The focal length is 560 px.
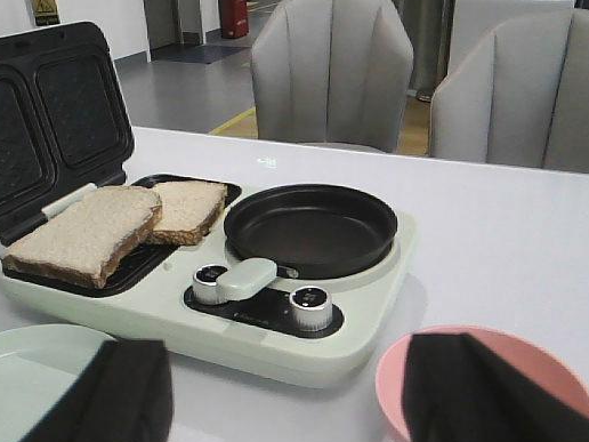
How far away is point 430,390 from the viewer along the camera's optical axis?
0.292 ft

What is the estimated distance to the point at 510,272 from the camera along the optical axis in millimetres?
597

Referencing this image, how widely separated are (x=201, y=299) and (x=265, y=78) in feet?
4.498

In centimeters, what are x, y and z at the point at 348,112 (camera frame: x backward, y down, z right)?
(-180.9, -34.7, 17.3)

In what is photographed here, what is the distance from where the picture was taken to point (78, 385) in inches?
3.53

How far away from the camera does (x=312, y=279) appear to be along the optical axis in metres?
0.476

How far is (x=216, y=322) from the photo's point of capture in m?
0.426

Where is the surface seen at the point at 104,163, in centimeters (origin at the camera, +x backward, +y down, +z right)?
(-65.2, -6.7, -22.2)

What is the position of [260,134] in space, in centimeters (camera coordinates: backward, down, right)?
(-180.1, -27.8, -10.8)

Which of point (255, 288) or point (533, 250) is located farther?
point (533, 250)

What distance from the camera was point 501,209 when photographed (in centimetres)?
73.0

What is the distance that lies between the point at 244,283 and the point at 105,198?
0.774 ft

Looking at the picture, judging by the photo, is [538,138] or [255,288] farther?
[538,138]

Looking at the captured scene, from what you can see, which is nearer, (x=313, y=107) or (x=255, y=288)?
(x=255, y=288)

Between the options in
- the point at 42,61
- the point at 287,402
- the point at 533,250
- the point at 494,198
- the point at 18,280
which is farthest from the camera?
the point at 494,198

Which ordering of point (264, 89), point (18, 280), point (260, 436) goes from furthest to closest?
point (264, 89)
point (18, 280)
point (260, 436)

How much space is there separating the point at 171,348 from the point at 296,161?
496 millimetres

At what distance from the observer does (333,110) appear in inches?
71.98

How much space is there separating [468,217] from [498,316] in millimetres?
207

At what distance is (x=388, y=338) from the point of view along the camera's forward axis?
1.634 ft

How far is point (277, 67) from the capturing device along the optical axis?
173.6cm

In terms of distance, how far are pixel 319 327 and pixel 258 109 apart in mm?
1426

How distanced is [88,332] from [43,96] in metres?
0.258
